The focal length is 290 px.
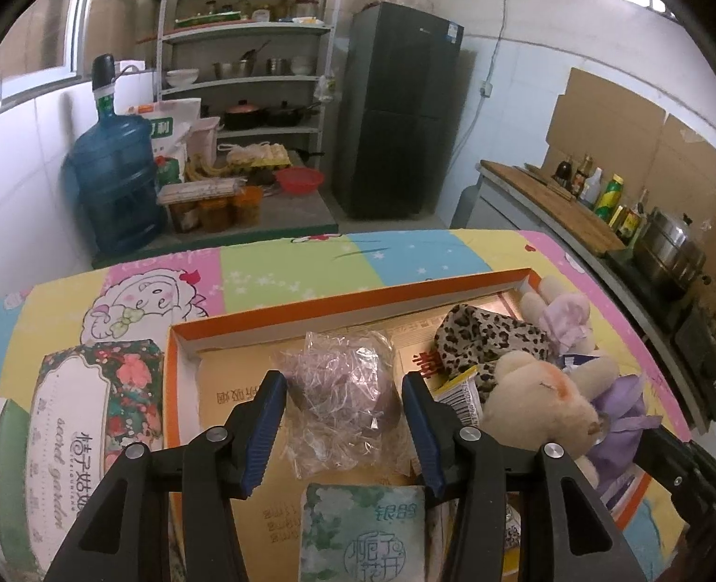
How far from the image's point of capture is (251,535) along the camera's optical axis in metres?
0.094

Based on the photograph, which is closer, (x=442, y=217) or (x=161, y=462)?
(x=161, y=462)

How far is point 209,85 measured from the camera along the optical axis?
120.3cm

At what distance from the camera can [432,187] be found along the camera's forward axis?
1.980 metres

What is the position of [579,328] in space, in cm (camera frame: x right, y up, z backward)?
(16.5, -2.6, -16.9)

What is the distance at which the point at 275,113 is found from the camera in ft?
4.795

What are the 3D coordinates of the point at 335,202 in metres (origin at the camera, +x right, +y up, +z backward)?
(-0.157, 0.636, -2.026)

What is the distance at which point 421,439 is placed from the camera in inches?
3.31

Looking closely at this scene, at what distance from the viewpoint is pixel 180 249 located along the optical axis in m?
0.711

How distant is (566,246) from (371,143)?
1.276 meters

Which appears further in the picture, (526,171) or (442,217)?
(442,217)

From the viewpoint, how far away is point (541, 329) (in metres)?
0.178

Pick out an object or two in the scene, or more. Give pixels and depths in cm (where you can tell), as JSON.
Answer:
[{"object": "shallow orange box", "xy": [351, 299], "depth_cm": 18.3}, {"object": "larger floral pack", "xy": [83, 432]}, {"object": "crumpled clear plastic bag", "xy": [338, 395]}, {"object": "tissue pack", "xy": [360, 536], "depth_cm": 8.2}]

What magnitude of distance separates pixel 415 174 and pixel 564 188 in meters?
1.054

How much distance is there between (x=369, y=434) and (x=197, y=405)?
0.334 feet

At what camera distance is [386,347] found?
0.128 metres

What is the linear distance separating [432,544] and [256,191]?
86.1 cm

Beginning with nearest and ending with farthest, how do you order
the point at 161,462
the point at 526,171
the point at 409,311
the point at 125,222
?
the point at 161,462, the point at 409,311, the point at 125,222, the point at 526,171
